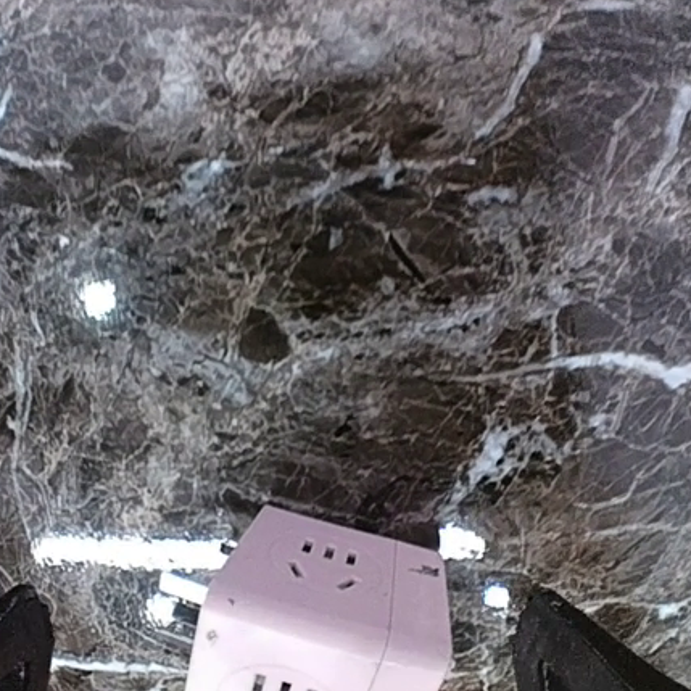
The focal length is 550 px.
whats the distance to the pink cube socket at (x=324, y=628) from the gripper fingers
about 2 centimeters
